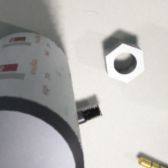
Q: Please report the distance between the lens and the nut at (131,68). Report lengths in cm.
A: 25.5 cm.
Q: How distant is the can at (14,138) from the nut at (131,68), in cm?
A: 13.6 cm.
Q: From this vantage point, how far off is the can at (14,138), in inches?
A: 5.4 in.
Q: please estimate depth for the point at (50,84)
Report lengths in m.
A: 0.165 m.
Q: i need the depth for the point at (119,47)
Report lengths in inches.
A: 9.5 in.
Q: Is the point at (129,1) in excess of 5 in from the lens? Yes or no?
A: Yes.
